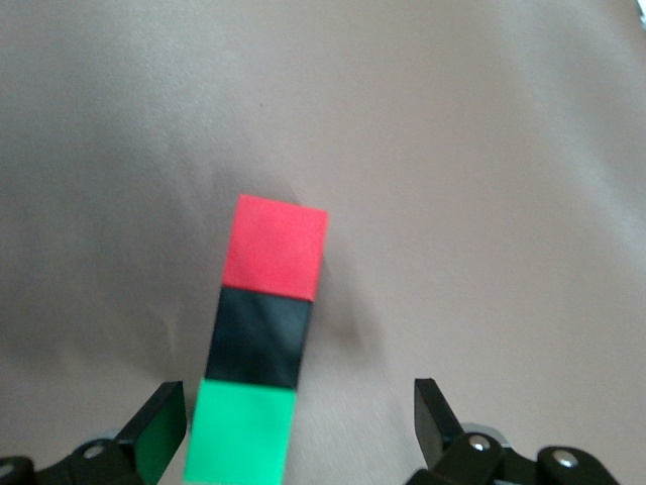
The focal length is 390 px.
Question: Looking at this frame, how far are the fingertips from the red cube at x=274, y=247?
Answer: 2.5 in.

